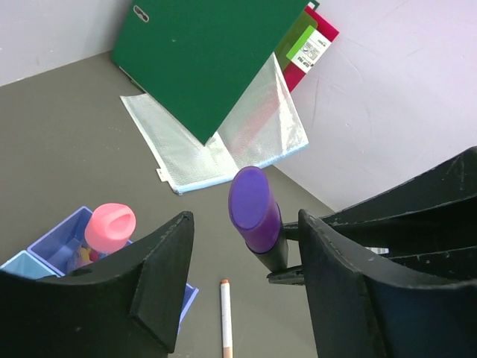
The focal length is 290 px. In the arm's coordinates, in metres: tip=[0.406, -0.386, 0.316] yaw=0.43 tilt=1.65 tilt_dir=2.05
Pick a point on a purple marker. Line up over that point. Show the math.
Purple marker: at (254, 210)
Spot straight below the gripper: (127, 354)
Gap right in the image ≈ -0.014 m, ignoring height (the point only appears right of the landing spot because of the viewpoint)
Gap up in the image ≈ -0.026 m, ignoring height (the point only appears above the landing spot because of the viewpoint)
Image right, in the arm's axes = (cos(yaw), sin(yaw)) = (cos(0.43), sin(0.43)) = (0.909, 0.417)
Image up, in the arm's axes = (-sin(yaw), cos(yaw)) = (-0.417, 0.909)
Move = gap right × image right + gap up × image up = -0.014 × (0.909, 0.417) + (-0.026) × (-0.417, 0.909) = (-0.002, -0.029) m
Target = tip + move = (0.406, -0.386) + (-0.002, -0.029) = (0.404, -0.415) m
Length of the move = √((-0.002)² + (-0.029)²) = 0.029 m
Lined up before the move (within 0.02 m)? 0.029 ≥ 0.02, so no
